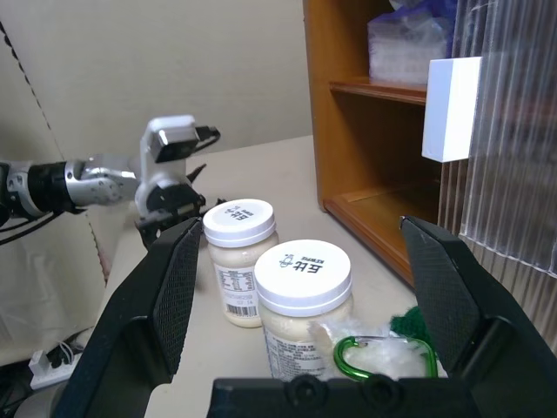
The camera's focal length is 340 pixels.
Operator: How far do you reckon the door handle seen at (450, 108) is from pixel (312, 355)?
[a] 15.2 centimeters
[b] 7.7 centimeters
Robot: [a]
Operator: Pixel (390, 221) or pixel (312, 355), farther from camera?
[a] pixel (390, 221)
[b] pixel (312, 355)
Robot: [a]
Operator: i need the depth for the door handle seen at (450, 108)
[a] 18.2 centimeters
[b] 9.0 centimeters
Robot: [a]
Operator: I'd like to know the distance between pixel (229, 221) and pixel (137, 168).
[a] 20.0 centimeters
[b] 9.7 centimeters
[c] 4.7 centimeters
Robot: [a]
Operator: In terms of distance from the camera, by what margin does pixel (392, 41) exceed pixel (511, 225)?
[a] 7.4 centimeters
[b] 16.8 centimeters
[c] 25.4 centimeters
[d] 11.2 centimeters
Robot: [d]
Operator: Which object has the greater depth, pixel (229, 221) or pixel (137, 168)?
[a] pixel (229, 221)
[b] pixel (137, 168)
Robot: [b]
Operator: Estimate how far from the lens pixel (183, 302) is.
[a] 29.2 centimeters
[b] 8.8 centimeters
[c] 16.0 centimeters
[d] 53.2 centimeters
Robot: [b]
